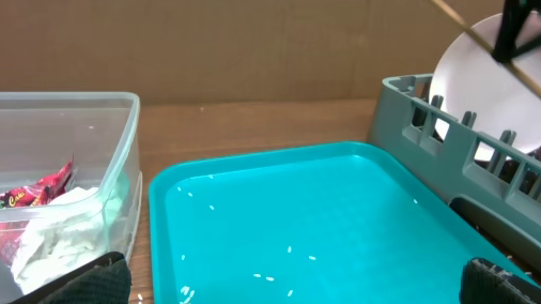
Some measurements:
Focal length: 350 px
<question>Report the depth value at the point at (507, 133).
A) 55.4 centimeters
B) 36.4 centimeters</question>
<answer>B</answer>
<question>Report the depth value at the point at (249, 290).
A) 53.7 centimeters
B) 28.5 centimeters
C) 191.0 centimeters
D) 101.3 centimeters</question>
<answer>B</answer>
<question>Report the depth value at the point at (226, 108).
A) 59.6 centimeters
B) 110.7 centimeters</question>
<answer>A</answer>
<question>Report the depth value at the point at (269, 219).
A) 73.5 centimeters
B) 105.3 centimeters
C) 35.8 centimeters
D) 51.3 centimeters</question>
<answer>C</answer>
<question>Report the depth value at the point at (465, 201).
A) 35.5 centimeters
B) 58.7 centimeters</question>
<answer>A</answer>
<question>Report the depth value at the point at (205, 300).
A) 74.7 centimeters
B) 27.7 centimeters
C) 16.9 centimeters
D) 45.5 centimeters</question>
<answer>B</answer>
